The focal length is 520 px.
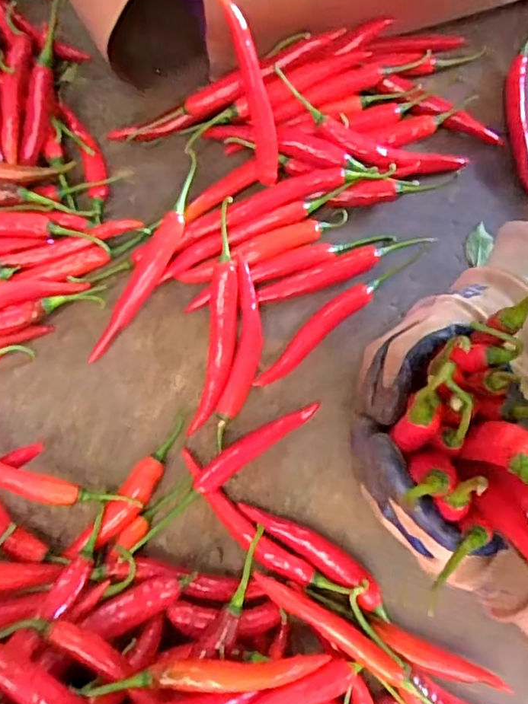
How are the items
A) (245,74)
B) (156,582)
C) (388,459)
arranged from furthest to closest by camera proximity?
(245,74) → (156,582) → (388,459)

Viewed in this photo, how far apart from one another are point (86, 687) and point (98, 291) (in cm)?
26.4

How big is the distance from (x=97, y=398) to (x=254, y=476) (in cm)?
13.3

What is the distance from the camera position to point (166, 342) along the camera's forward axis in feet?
1.340

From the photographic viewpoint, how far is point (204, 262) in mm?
407

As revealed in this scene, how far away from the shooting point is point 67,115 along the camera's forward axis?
0.434 metres

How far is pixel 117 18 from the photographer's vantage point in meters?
0.375

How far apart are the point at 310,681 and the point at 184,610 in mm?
92

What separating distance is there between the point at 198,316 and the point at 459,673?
0.309 m

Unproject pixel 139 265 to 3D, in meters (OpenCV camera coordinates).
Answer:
(-0.098, -0.068, 0.410)

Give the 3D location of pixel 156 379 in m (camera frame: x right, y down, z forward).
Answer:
(-0.083, 0.021, 0.402)

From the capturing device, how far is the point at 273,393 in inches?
15.59

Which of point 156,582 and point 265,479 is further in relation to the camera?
point 265,479

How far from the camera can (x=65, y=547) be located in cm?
37.5

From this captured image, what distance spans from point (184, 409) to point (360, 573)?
17.1 centimetres

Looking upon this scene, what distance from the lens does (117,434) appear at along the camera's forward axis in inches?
15.44

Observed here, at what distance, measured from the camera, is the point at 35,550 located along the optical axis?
14.16 inches

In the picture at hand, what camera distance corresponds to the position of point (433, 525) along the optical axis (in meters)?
0.273

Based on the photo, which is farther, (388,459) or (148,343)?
(148,343)

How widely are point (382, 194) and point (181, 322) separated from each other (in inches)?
7.51

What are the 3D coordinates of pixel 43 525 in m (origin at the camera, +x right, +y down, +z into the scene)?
(-0.160, 0.126, 0.379)

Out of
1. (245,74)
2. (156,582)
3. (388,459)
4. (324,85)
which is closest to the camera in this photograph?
(388,459)
